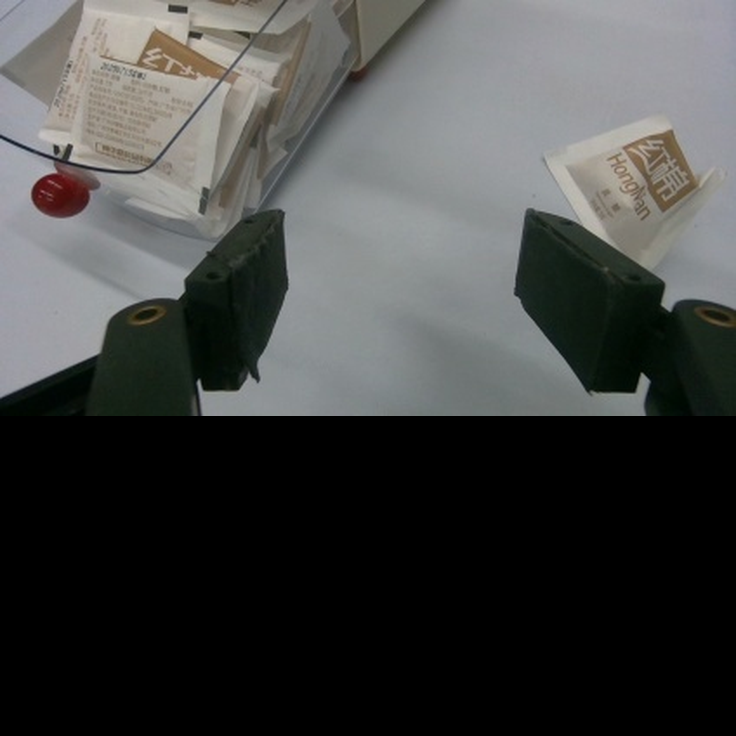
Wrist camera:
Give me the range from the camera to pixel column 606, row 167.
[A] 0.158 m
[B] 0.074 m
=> A
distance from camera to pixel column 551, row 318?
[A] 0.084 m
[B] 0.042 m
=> A
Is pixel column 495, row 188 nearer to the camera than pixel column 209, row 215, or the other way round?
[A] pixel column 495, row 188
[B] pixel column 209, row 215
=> B
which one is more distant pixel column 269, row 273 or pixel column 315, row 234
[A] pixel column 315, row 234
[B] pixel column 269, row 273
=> A
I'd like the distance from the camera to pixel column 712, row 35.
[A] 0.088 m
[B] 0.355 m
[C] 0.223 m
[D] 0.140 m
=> C
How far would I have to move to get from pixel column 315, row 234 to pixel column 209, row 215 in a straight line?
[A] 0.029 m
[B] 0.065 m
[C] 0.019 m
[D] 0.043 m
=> D
